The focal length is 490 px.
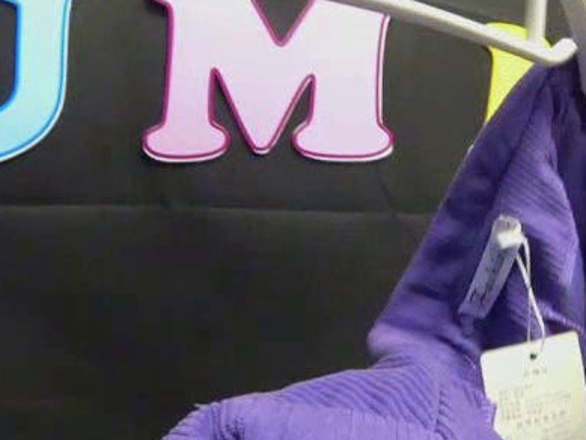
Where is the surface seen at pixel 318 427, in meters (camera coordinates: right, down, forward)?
(0.006, 0.056, 0.106)

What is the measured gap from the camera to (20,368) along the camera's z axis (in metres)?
0.598

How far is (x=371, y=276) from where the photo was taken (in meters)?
0.700

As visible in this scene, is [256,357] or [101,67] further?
[256,357]

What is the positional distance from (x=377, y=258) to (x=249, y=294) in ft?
0.640

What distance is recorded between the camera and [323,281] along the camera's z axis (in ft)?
2.259

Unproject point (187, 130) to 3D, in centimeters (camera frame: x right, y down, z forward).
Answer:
(-13.7, -13.3, 60.9)

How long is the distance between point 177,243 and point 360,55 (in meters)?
0.389

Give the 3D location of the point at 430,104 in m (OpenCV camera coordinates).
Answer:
(0.199, -0.193, 0.667)

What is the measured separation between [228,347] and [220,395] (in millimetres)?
97

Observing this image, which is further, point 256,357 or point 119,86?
point 256,357

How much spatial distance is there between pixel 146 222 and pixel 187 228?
55mm

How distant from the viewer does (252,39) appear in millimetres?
603

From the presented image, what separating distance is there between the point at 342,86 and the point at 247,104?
135mm

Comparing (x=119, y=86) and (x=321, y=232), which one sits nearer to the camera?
(x=119, y=86)

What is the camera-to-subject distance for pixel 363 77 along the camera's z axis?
0.646 meters

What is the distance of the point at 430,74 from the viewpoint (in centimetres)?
65.6

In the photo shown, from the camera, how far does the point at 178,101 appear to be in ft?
1.959

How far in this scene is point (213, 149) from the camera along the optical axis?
2.041 feet

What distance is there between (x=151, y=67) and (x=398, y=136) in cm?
35.7

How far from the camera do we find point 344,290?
69.7cm
